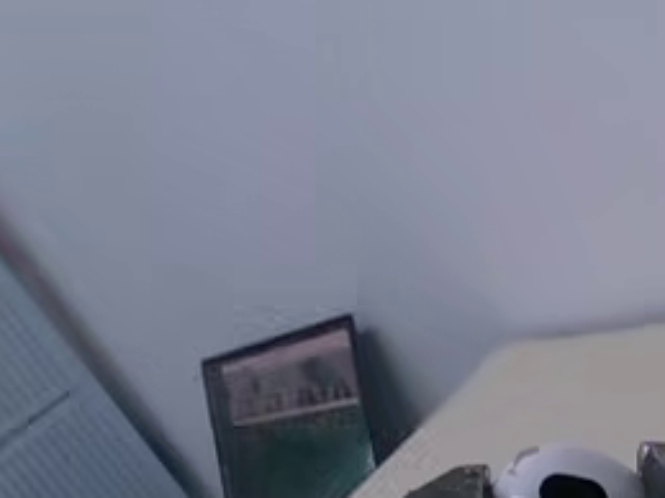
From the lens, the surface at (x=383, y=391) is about 105.5 cm away.
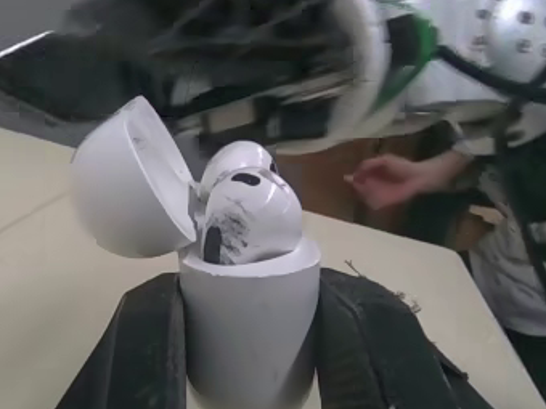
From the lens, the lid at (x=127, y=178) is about 8.3 cm away.
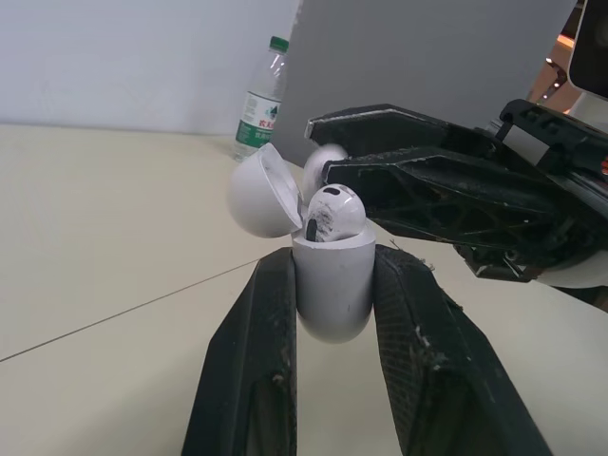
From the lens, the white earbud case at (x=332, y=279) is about 8.3 cm away.
